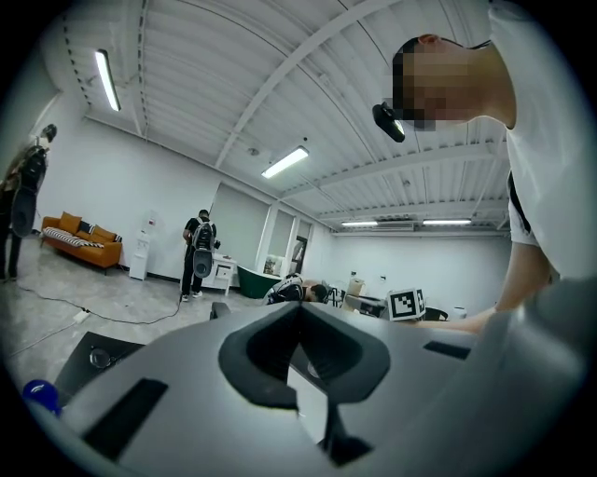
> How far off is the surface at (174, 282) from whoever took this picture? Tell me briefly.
Around 2.39 m.
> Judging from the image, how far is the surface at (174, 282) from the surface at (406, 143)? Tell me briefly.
Straight line: 4.84 m.
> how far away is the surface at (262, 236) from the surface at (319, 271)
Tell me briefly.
Around 2.37 m.
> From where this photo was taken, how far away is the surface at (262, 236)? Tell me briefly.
It's 3.96 m away.
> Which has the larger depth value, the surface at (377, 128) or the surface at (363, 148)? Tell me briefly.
I'd go with the surface at (363, 148).
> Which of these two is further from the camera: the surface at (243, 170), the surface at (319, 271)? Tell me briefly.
the surface at (319, 271)
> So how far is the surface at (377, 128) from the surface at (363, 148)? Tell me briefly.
Straight line: 0.41 m.
